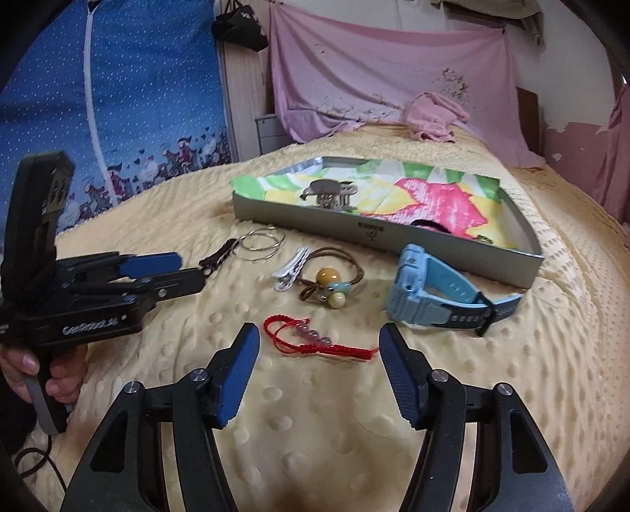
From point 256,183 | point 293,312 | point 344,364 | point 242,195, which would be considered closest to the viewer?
point 344,364

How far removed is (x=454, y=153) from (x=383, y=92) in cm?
80.4

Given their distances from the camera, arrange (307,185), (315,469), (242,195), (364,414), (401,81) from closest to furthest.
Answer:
(315,469)
(364,414)
(242,195)
(307,185)
(401,81)

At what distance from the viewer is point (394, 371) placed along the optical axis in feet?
0.30

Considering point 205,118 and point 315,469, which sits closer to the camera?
point 315,469

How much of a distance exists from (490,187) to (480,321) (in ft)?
1.02

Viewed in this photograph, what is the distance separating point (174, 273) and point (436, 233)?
195 millimetres

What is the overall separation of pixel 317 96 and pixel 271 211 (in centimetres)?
135.9

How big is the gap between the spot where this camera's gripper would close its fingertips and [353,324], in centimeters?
3.0

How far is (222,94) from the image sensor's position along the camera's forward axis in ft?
3.30

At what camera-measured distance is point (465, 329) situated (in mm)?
131

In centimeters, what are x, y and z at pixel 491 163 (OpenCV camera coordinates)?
(58.4, -34.2, 59.8)

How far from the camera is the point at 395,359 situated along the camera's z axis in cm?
9.2

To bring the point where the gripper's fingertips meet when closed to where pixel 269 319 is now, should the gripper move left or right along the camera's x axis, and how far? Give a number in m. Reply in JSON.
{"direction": "left", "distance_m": 0.031}

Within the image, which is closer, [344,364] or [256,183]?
[344,364]

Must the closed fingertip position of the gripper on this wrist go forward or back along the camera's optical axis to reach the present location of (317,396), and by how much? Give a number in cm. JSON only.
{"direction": "back", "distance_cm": 2.0}

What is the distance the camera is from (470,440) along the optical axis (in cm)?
7.7

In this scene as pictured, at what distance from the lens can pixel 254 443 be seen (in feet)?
0.28

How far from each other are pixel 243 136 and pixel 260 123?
15.8 centimetres

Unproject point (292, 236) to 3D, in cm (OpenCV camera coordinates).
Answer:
(-2.4, -3.0, 24.0)

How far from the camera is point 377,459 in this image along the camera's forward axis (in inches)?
3.06

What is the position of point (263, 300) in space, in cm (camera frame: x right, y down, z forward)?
(-3.8, 2.5, 17.2)

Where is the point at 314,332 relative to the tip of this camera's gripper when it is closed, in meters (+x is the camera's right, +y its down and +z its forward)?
(-0.002, 0.003, 0.012)

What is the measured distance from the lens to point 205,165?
102.0 centimetres

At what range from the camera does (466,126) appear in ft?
2.97

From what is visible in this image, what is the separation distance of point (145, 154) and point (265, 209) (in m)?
0.88

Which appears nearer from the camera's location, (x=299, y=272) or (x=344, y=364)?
(x=344, y=364)
